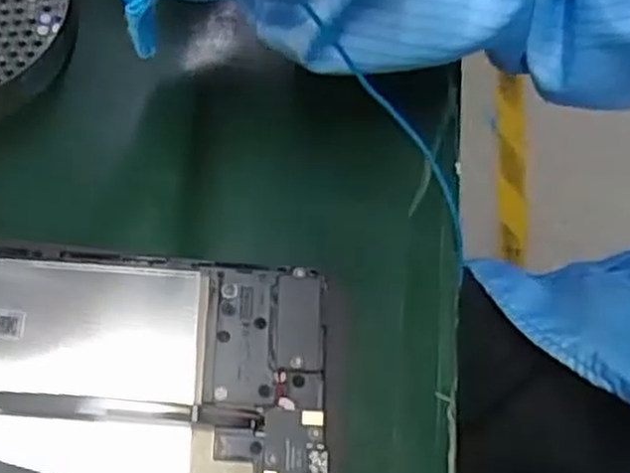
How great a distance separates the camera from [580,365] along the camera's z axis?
0.432 metres

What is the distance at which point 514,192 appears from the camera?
3.928ft

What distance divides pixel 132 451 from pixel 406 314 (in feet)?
0.430

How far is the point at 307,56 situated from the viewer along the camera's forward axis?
300 mm

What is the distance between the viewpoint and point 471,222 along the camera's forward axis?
47.62 inches

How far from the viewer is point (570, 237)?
1215 millimetres

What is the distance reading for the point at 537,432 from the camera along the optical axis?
1.540 feet

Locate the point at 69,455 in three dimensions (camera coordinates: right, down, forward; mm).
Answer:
(-86, 77, 255)

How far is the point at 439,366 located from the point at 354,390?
0.121 ft

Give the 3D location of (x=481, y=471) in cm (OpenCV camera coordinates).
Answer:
(9.1, 13.2, 43.8)

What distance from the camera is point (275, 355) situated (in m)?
0.282

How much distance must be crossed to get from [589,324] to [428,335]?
6.78 inches

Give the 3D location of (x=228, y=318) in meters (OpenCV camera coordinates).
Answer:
(-0.033, 0.031, 0.285)

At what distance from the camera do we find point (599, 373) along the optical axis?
416 millimetres

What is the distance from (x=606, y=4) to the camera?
1.012 ft
